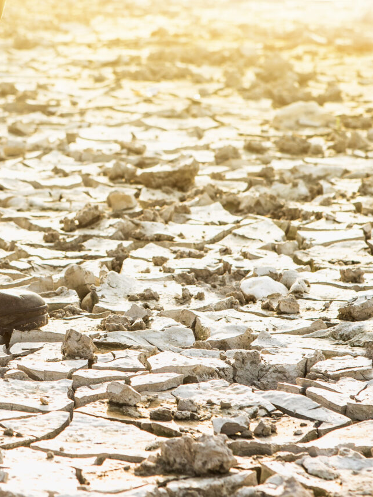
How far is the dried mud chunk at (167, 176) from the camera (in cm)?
355.5
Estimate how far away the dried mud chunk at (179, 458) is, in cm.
159.5
